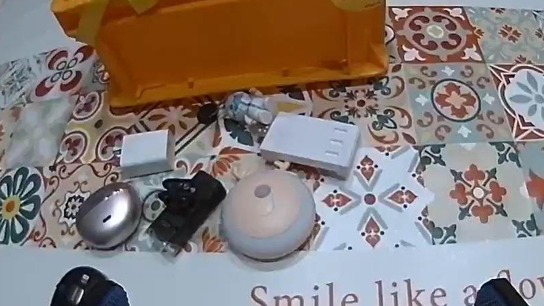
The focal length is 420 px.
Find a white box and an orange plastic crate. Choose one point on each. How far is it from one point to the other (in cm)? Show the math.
White box: at (304, 140), depth ~ 34.8 cm
Orange plastic crate: at (221, 27), depth ~ 34.2 cm
Offset across the image ~ 12.1 cm
Depth offset = 34.8 - 34.2 = 0.6 cm
Distance = sqrt(offset across the image**2 + depth offset**2) = sqrt(12.1**2 + 0.6**2) = 12.1 cm
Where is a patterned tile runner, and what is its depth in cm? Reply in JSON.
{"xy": [503, 124], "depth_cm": 36.0}
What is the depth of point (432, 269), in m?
0.299
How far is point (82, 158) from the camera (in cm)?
39.3
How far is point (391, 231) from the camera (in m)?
0.319
